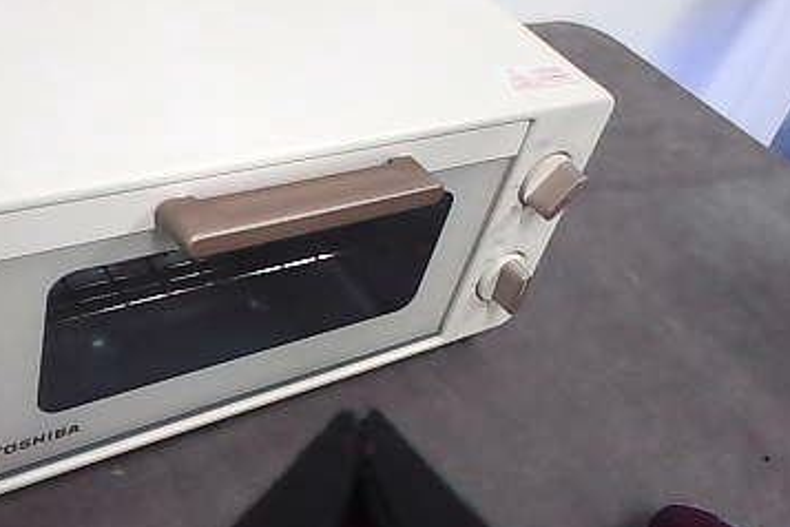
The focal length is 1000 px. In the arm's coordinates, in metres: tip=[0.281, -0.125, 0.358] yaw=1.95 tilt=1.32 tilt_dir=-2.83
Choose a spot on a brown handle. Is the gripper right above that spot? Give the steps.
Brown handle: pixel (235, 220)
Going straight down, the gripper lands: below the image
Error right in the image ≈ -0.018 m
Error up in the image ≈ 0.254 m
Image right, in the arm's axes = (cos(yaw), sin(yaw)) = (cos(1.95), sin(1.95)) = (-0.370, 0.929)
Image up, in the arm's axes = (-sin(yaw), cos(yaw)) = (-0.929, -0.370)
Move = error right * image right + error up * image up = -0.018 * (-0.370, 0.929) + 0.254 * (-0.929, -0.370) = (-0.229, -0.111) m
Target = tip + move = (0.281, -0.125) + (-0.229, -0.111) = (0.052, -0.236) m
Length of the move = sqrt((-0.229)^2 + (-0.111)^2) = 0.254 m
Lined up (within 0.02 m)? 0.254 >= 0.02, so no
